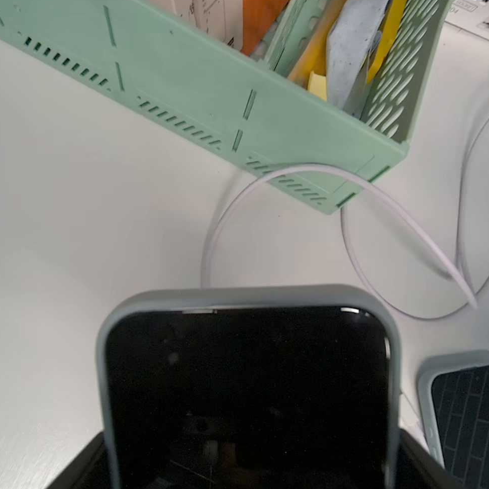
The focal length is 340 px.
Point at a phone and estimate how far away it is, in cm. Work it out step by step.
Position in the image: (250, 382)
Edges: (102, 405), (397, 405)
Span in pixels = 397 − 102 = 295 px
Actual span ≈ 6.7 cm
Distance = focal length × actual span ÷ span in pixels = 340 × 6.7 ÷ 295 = 7.7 cm
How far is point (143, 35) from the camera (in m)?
0.17
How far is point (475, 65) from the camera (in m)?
0.32
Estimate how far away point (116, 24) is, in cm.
17.1
